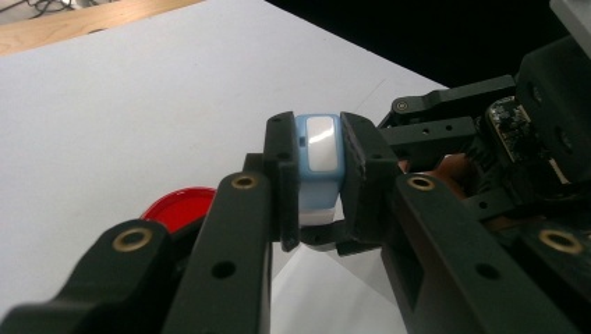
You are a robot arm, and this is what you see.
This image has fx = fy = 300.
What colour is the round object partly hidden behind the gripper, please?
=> Bright red.
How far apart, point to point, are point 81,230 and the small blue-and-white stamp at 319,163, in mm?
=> Roughly 183 millimetres.
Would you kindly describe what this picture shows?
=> A black robotic gripper is holding a small light-blue and white object above a pale tabletop, with a round red item partly hidden behind it and more black robot parts on the right.
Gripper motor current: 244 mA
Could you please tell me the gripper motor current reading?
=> The gripper motor current reading is 244 mA.
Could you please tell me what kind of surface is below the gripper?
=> It is a plain, pale white or light grey tabletop.
